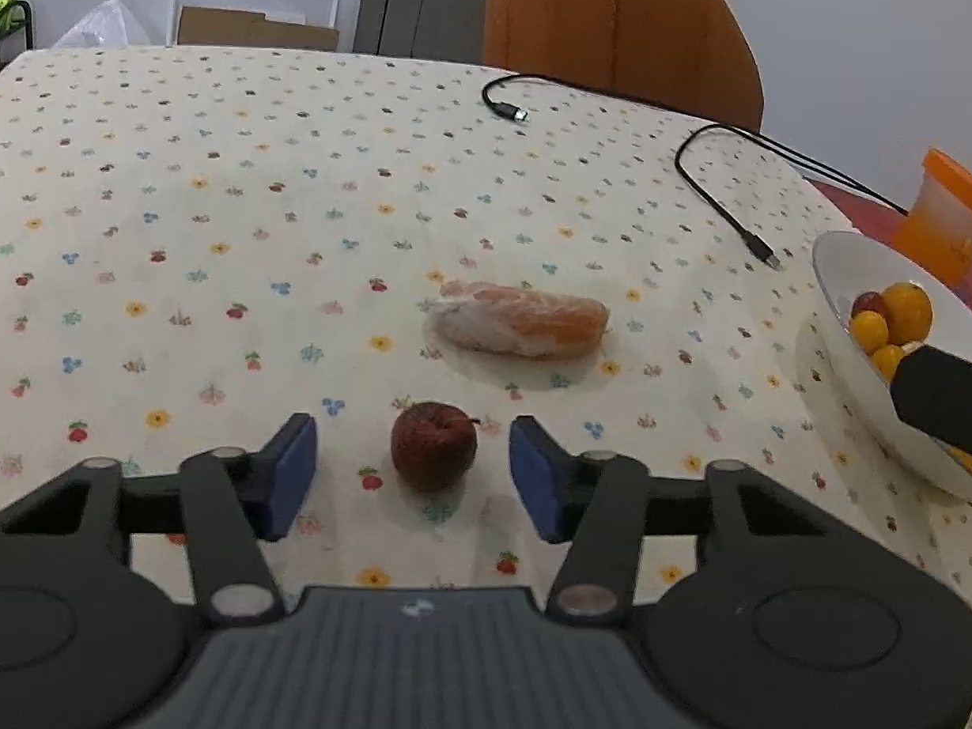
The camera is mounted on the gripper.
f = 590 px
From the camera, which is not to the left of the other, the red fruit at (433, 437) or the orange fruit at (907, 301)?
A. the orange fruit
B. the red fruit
A

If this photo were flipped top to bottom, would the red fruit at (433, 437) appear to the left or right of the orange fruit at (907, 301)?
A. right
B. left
B

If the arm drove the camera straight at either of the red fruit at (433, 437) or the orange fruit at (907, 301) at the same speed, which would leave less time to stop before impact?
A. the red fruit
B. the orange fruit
A

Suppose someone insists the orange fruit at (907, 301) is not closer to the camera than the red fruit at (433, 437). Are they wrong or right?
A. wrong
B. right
B

